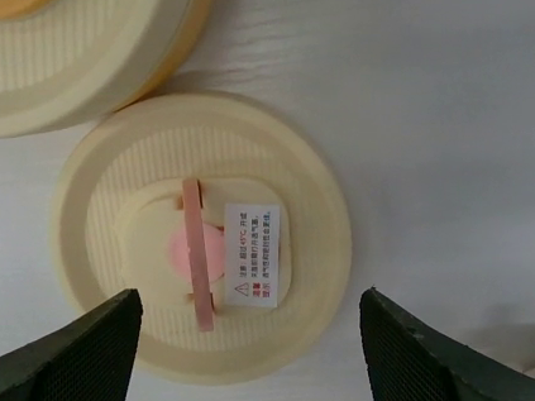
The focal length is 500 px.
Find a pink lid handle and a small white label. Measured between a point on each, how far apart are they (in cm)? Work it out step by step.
Pink lid handle: at (192, 204), depth ≈ 17.9 cm
Small white label: at (252, 225), depth ≈ 18.0 cm
Gap in the image plane ≈ 2.3 cm
Depth gap = 18.0 - 17.9 = 0.1 cm
Distance = sqrt(gap in the image plane^2 + depth gap^2) = sqrt(2.3^2 + 0.1^2) = 2.3 cm
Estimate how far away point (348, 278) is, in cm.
20.2
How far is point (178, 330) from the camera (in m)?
0.20
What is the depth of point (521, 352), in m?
0.20
